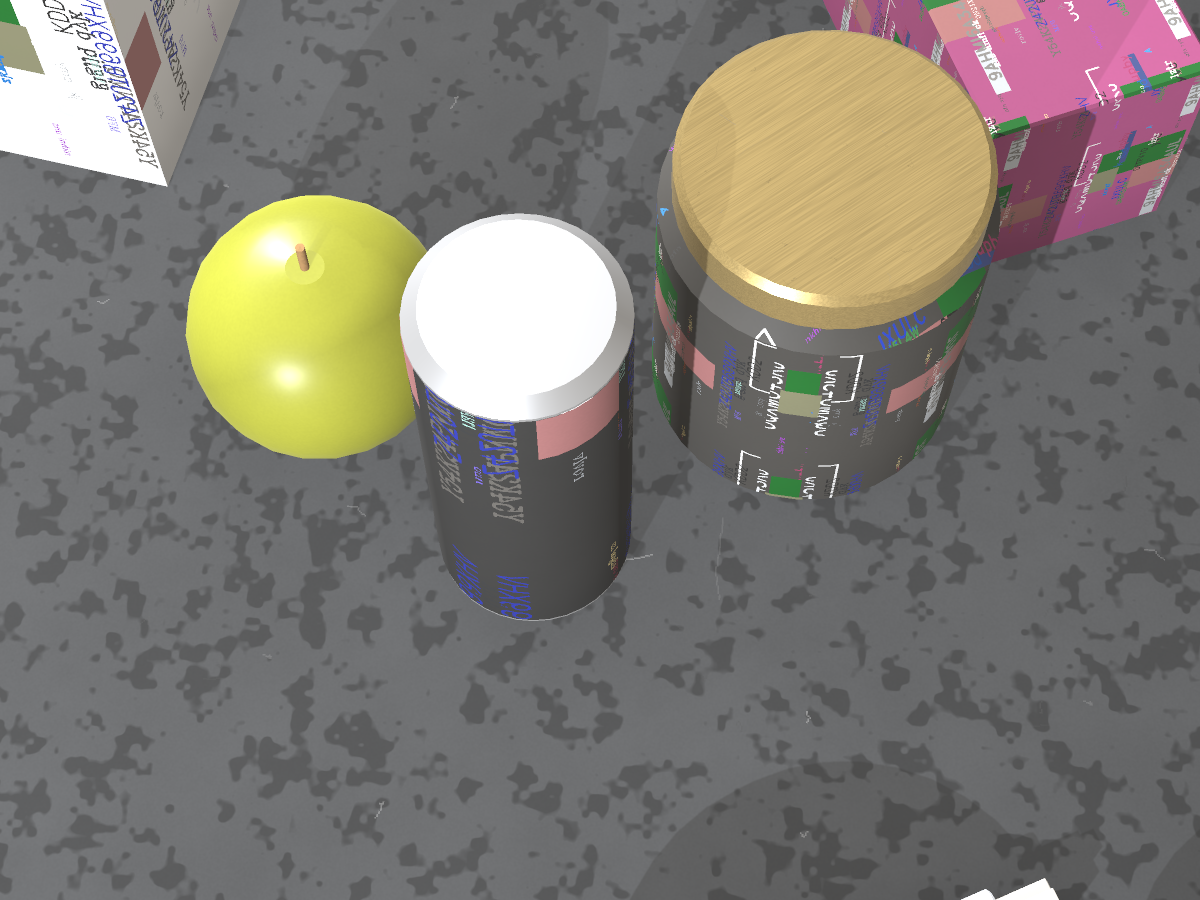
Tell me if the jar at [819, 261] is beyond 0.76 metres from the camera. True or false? false
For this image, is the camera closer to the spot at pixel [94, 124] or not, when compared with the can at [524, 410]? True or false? false
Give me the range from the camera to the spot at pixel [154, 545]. The camera is 0.620 metres from the spot at pixel [154, 545].
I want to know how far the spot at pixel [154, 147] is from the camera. 0.649 metres, roughly.
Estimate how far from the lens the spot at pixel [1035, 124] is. Maybe 0.590 metres.
